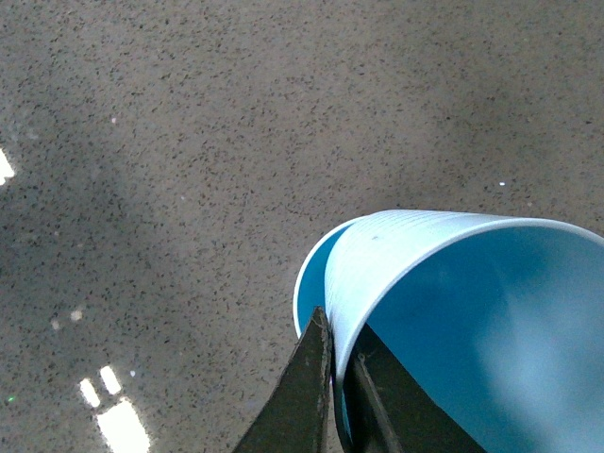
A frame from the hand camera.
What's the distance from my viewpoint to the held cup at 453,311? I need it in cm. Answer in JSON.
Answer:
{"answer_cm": 15.6}
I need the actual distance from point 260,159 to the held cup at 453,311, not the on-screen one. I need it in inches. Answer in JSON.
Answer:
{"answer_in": 5.8}
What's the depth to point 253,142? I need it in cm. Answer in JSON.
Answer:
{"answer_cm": 24.0}
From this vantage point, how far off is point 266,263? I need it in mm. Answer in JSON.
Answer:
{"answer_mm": 233}
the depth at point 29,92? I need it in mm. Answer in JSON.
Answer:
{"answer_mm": 232}
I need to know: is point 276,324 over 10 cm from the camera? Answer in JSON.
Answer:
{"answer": true}
